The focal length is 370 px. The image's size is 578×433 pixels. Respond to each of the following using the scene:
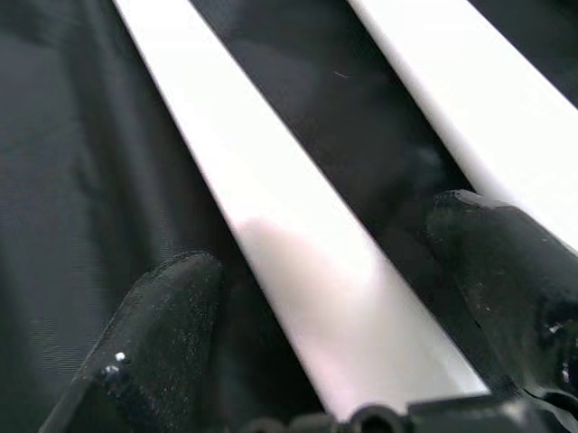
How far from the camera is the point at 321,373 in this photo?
0.09 m

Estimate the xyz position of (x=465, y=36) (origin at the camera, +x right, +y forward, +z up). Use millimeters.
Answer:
(65, 134, 65)

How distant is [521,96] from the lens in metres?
0.12

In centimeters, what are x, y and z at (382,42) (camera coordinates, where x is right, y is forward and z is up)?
(3.6, 14.2, 6.6)

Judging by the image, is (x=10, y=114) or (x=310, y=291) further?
(x=10, y=114)

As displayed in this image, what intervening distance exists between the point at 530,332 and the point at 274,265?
64 millimetres

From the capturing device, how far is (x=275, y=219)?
0.11 metres

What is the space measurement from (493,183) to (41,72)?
18.9 cm

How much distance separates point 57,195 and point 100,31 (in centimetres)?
9.5

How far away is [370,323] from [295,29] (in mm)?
146

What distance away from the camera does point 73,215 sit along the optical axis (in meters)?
0.13

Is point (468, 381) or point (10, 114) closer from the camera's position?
point (468, 381)

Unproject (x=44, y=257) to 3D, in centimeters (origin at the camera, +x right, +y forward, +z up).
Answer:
(-8.4, 12.5, -1.5)

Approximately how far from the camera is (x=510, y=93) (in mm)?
123

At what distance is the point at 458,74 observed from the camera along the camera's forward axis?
0.420 ft

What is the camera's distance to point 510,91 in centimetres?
12.3

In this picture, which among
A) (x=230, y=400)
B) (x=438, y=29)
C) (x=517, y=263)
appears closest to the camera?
(x=517, y=263)

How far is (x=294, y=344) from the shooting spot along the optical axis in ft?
0.32

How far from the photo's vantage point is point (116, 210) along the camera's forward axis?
0.439ft

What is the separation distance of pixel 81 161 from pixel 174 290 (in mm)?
94

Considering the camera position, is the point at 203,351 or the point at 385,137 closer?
the point at 203,351

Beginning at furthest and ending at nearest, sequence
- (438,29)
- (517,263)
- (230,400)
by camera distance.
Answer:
(438,29) → (230,400) → (517,263)

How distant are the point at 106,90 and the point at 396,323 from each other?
15.2 centimetres
